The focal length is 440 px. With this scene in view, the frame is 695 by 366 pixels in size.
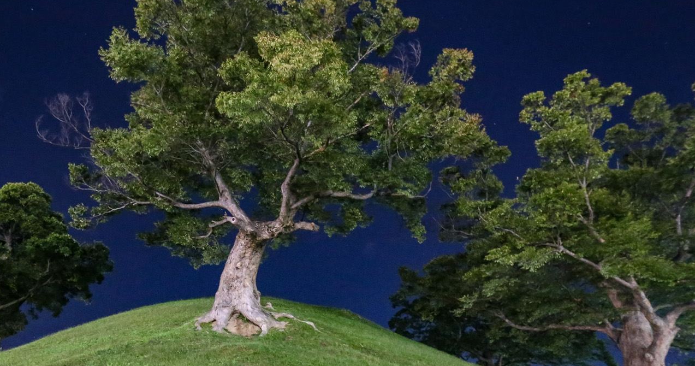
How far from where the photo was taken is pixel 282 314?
19934 mm

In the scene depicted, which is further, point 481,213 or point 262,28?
point 481,213

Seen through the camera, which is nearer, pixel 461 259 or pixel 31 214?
pixel 31 214

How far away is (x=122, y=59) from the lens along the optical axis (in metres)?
16.6

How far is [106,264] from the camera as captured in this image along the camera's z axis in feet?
95.7

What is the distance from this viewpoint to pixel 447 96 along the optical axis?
20.6 m

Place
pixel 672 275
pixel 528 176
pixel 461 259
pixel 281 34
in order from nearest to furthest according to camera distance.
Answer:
pixel 281 34 → pixel 672 275 → pixel 528 176 → pixel 461 259

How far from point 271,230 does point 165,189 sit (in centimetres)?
557

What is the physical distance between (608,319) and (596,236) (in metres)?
6.32

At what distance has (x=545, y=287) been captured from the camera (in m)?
26.1

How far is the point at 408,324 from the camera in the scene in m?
35.5

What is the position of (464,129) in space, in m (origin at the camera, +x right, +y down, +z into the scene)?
(4.98, -2.35, 20.41)

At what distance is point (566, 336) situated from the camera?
96.5 ft

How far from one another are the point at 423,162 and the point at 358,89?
4667mm

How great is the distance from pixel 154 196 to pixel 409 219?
13121 millimetres

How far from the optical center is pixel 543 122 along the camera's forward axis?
23953mm

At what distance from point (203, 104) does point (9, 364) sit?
1270 centimetres

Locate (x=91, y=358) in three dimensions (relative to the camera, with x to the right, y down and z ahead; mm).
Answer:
(-8450, 5773, 13481)

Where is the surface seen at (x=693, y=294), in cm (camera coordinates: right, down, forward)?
(1660, 547, 2399)

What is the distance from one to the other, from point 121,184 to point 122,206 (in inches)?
53.6

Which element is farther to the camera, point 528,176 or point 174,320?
point 528,176

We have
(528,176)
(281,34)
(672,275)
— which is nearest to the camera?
(281,34)

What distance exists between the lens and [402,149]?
69.4 ft
